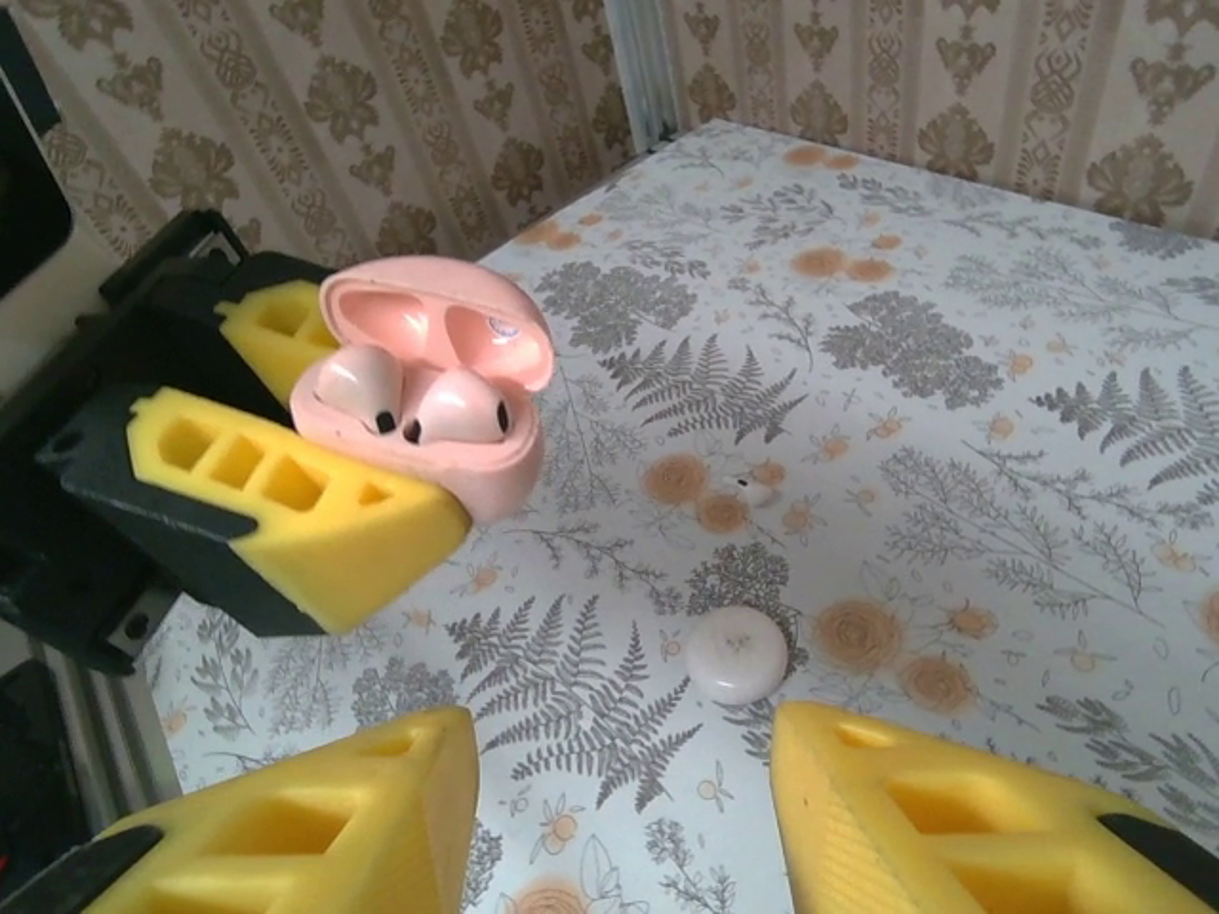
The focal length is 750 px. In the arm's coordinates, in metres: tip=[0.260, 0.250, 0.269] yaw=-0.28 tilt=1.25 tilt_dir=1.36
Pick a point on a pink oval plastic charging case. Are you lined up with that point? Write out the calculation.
Pink oval plastic charging case: pixel (442, 313)
Where the gripper would land if it went straight down: below the image
Gap right in the image ≈ -0.030 m
Gap up in the image ≈ 0.078 m
Image right, in the arm's axes = (cos(yaw), sin(yaw)) = (cos(-0.28), sin(-0.28)) = (0.961, -0.276)
Image up, in the arm's axes = (-sin(yaw), cos(yaw)) = (0.276, 0.961)
Move = gap right × image right + gap up × image up = -0.030 × (0.961, -0.276) + 0.078 × (0.276, 0.961) = (-0.007, 0.083) m
New position = tip + move = (0.260, 0.250) + (-0.007, 0.083) = (0.253, 0.333) m
Distance to move = √((-0.007)² + 0.083²) = 0.083 m
Lined up (within 0.02 m)? 0.083 ≥ 0.02, so no
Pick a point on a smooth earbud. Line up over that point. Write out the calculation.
Smooth earbud: pixel (362, 376)
Where the gripper would land if it went straight down: below the image
Gap right in the image ≈ -0.044 m
Gap up in the image ≈ 0.064 m
Image right, in the arm's axes = (cos(yaw), sin(yaw)) = (cos(-0.28), sin(-0.28)) = (0.961, -0.276)
Image up, in the arm's axes = (-sin(yaw), cos(yaw)) = (0.276, 0.961)
Move = gap right × image right + gap up × image up = -0.044 × (0.961, -0.276) + 0.064 × (0.276, 0.961) = (-0.025, 0.074) m
New position = tip + move = (0.260, 0.250) + (-0.025, 0.074) = (0.235, 0.324) m
Distance to move = √((-0.025)² + 0.074²) = 0.078 m
Lined up already (within 0.02 m)? 0.078 ≥ 0.02, so no
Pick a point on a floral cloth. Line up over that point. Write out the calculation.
Floral cloth: pixel (962, 372)
Where the gripper would land if it went straight down: below the image
Gap right in the image ≈ 0.173 m
Gap up in the image ≈ 0.331 m
Image right, in the arm's axes = (cos(yaw), sin(yaw)) = (cos(-0.28), sin(-0.28)) = (0.961, -0.276)
Image up, in the arm's axes = (-sin(yaw), cos(yaw)) = (0.276, 0.961)
Move = gap right × image right + gap up × image up = 0.173 × (0.961, -0.276) + 0.331 × (0.276, 0.961) = (0.258, 0.270) m
New position = tip + move = (0.260, 0.250) + (0.258, 0.270) = (0.518, 0.520) m
Distance to move = √(0.258² + 0.270²) = 0.373 m
Lined up already (within 0.02 m)? 0.373 ≥ 0.02, so no
